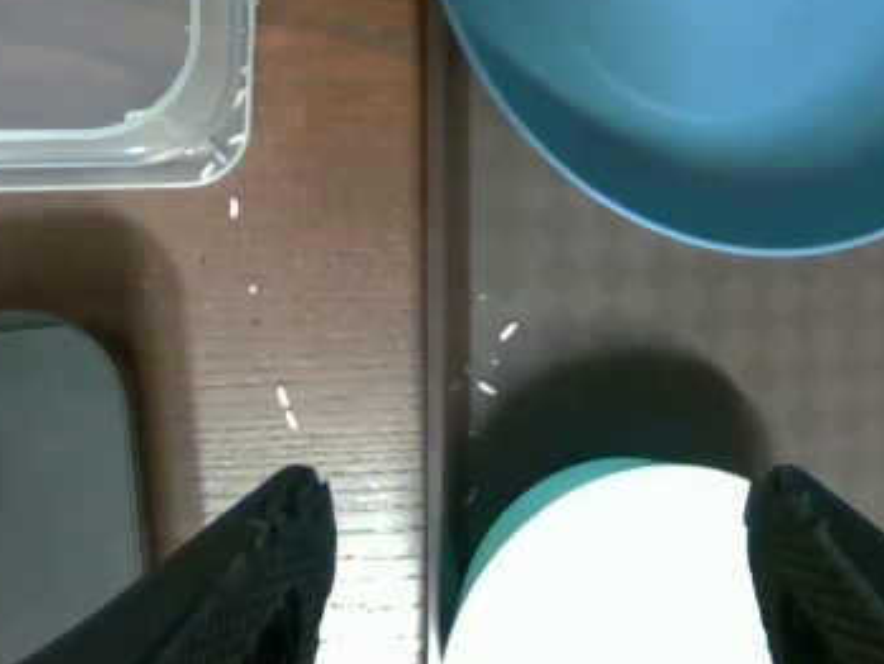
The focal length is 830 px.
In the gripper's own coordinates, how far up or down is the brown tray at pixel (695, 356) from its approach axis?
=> down by 9 centimeters
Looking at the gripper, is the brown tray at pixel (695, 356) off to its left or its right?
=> right
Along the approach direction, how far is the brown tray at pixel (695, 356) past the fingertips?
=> 16 centimeters
